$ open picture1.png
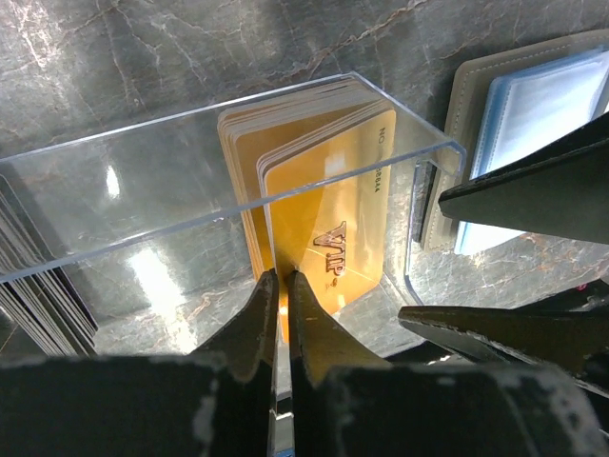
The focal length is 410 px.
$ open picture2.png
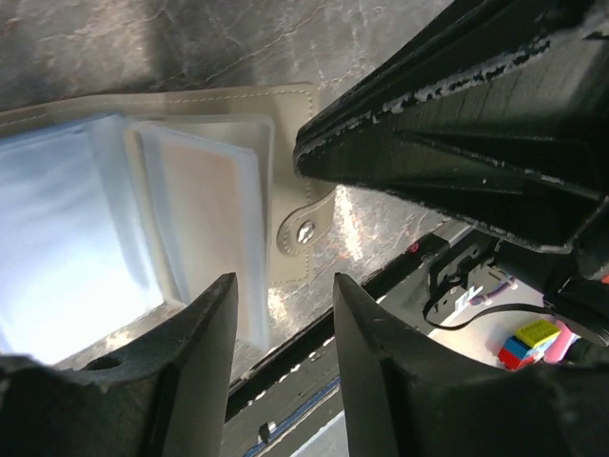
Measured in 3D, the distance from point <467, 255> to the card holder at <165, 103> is 316 mm.
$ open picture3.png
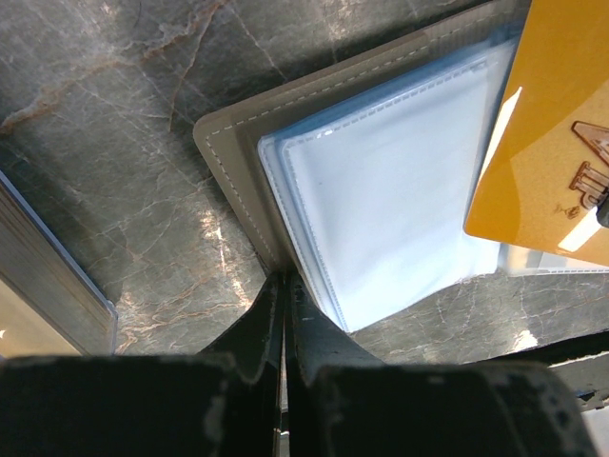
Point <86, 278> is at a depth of 127 mm.
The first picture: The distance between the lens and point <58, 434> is 29 mm.
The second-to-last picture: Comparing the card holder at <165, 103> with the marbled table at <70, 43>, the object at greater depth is the card holder.
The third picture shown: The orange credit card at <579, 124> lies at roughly 101 mm from the camera.
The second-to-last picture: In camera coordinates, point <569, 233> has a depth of 108 mm.
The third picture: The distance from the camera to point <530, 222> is 126 mm.
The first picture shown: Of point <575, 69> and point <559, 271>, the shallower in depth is point <575, 69>.
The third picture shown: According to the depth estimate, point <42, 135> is 96 mm from the camera.
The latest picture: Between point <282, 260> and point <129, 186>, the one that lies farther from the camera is point <282, 260>.
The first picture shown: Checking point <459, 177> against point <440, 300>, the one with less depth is point <459, 177>.
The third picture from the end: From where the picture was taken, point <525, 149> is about 188 mm away.
